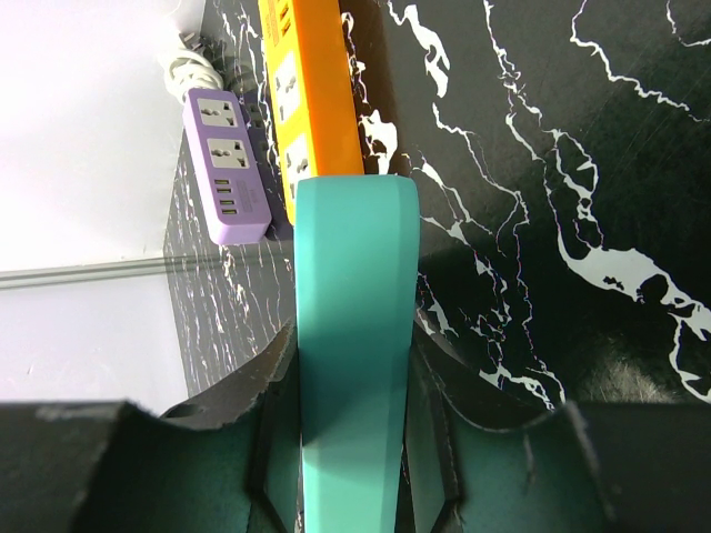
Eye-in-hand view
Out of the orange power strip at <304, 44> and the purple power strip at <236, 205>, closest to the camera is the orange power strip.
